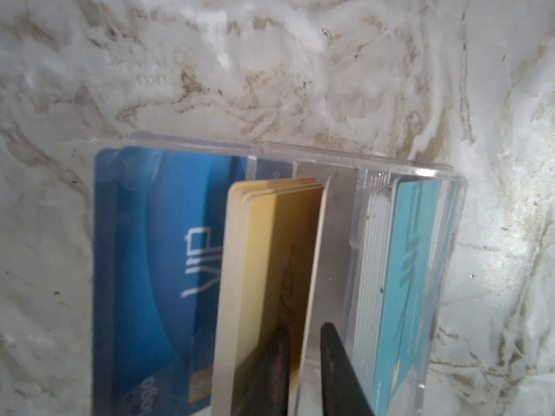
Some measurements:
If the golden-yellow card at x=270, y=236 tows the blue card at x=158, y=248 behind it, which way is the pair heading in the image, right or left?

Right

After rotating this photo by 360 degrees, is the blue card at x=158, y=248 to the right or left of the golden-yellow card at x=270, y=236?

Left

